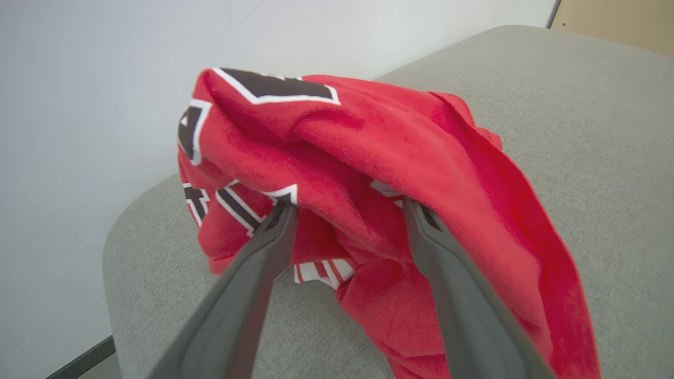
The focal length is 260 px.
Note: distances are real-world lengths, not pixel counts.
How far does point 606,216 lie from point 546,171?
0.201 ft

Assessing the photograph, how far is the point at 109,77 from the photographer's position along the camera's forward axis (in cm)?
28.1

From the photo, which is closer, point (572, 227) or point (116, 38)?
point (572, 227)

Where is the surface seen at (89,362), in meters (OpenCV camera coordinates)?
(-0.420, 0.267, 0.413)

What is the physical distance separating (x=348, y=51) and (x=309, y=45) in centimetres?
7.6

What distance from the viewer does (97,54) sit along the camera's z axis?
262 mm

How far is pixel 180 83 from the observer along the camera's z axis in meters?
0.328

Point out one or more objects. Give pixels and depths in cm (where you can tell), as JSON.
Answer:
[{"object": "crumpled red jersey", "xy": [368, 136]}, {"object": "grey seat", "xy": [578, 131], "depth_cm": 28.4}]

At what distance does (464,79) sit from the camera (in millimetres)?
389

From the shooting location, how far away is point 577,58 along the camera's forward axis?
42.2 cm

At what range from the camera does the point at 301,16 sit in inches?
14.37

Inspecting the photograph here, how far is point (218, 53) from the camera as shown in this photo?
0.334 metres

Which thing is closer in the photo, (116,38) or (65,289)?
(116,38)

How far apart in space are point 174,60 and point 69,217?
0.263 metres

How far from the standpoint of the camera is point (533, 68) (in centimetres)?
40.1

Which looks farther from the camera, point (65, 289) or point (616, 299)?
point (65, 289)

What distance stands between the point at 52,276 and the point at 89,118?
27.3 centimetres

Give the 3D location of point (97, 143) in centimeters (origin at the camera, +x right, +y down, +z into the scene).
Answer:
(-29.9, -7.8, 31.3)
